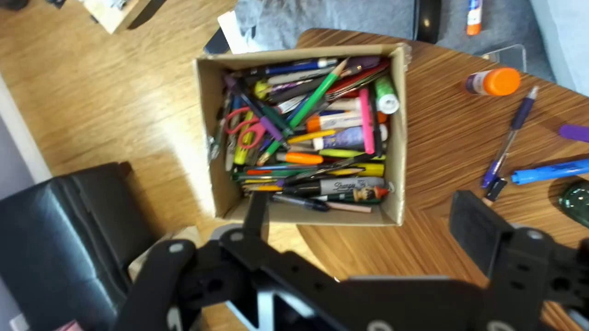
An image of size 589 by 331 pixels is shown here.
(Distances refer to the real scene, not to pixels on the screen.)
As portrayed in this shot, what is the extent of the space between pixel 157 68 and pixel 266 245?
1.57 metres

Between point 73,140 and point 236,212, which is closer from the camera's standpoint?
point 236,212

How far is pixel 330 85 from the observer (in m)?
0.40

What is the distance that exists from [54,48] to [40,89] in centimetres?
20.4

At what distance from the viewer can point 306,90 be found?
1.381 ft

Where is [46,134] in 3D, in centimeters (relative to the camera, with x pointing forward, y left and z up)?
(159.8, 118.5, 15.8)

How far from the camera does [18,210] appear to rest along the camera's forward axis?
3.904ft

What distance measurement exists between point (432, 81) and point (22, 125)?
1.88m

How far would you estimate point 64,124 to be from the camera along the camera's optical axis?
1582 millimetres

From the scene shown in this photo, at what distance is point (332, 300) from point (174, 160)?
1.60 meters

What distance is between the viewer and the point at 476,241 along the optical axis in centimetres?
13.7

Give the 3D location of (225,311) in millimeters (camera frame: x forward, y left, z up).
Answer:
(1684, 353, -718)

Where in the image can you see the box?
(400,151)

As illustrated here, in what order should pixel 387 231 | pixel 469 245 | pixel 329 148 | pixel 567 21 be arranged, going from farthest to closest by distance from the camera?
pixel 567 21, pixel 387 231, pixel 329 148, pixel 469 245

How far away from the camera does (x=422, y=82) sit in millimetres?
452

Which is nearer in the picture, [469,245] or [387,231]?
[469,245]

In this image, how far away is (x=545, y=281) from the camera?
87 mm

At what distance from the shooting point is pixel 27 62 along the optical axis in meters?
1.55

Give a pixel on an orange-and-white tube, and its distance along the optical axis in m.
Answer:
(340, 121), 0.426 m
